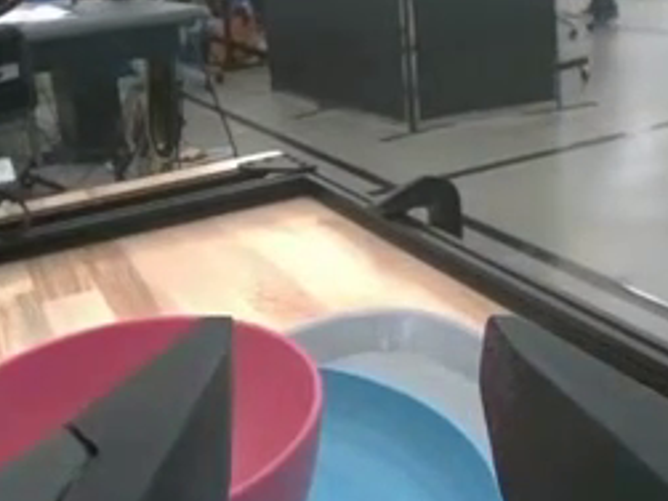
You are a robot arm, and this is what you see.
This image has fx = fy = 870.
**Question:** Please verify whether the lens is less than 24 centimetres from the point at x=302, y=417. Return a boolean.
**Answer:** false

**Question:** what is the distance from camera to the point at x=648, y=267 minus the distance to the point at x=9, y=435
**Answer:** Along the optical axis, the point at x=648, y=267 is offset behind the point at x=9, y=435 by 235.9 centimetres.

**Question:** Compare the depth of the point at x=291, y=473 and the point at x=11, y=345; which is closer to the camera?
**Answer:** Between the point at x=11, y=345 and the point at x=291, y=473, the nearer to the camera turns out to be the point at x=291, y=473.

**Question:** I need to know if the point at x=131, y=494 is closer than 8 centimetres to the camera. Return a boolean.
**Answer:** true

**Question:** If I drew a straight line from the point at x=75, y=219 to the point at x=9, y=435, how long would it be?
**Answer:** The point at x=9, y=435 lies at a distance from the point at x=75, y=219 of about 44.5 centimetres.

